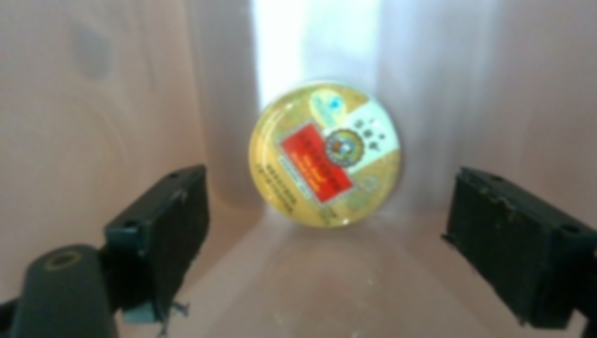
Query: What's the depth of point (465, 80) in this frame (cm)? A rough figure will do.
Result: ~14 centimeters
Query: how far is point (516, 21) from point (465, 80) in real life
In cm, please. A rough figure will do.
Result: ~3 centimeters
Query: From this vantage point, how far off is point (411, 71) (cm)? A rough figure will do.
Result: ~15 centimeters
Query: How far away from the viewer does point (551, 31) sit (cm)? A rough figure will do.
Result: ~13 centimeters
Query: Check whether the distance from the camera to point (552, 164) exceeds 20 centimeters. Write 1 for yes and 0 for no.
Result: 0
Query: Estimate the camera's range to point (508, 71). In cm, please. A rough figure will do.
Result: ~14 centimeters
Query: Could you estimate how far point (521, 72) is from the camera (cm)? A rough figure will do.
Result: ~14 centimeters
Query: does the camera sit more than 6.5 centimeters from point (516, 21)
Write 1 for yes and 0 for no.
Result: 1
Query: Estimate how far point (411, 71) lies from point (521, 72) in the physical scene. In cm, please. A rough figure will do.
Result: ~5 centimeters
